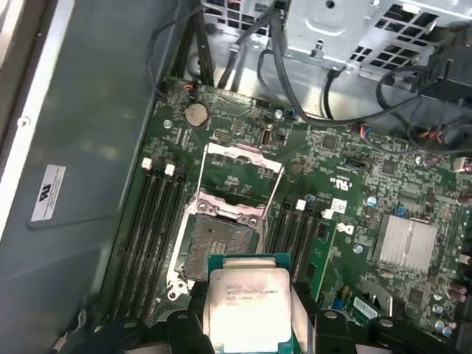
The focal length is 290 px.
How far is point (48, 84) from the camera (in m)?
0.12
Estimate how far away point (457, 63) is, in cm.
19.2
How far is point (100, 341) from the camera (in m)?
0.09
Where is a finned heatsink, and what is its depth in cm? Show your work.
Pixel: (402, 244)
Edges: (378, 237), (432, 250)
Span in pixels = sqrt((432 - 378)^2 + (250 - 237)^2) = 56 px
Physical span: about 4.7 cm
Distance = focal length * physical span / span in pixels = 290 * 4.7 / 56 = 24.3 cm
